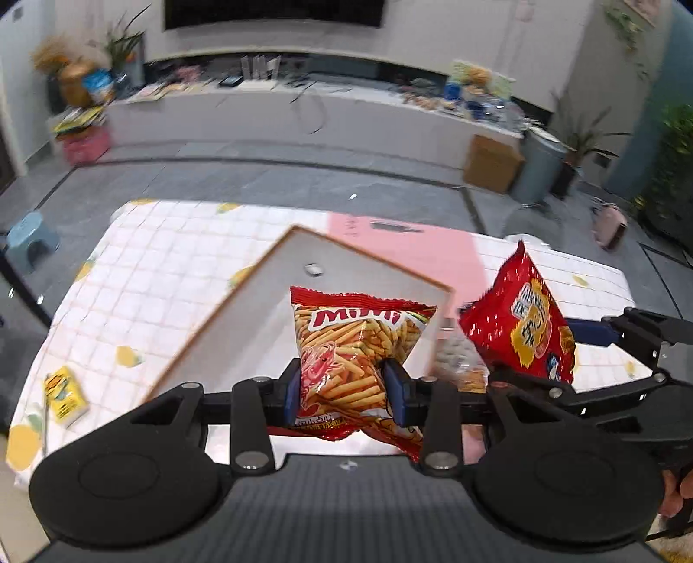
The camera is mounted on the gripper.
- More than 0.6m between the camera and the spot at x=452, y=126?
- yes
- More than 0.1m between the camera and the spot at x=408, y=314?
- yes
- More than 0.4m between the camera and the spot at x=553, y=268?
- yes
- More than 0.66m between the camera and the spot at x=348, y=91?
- yes
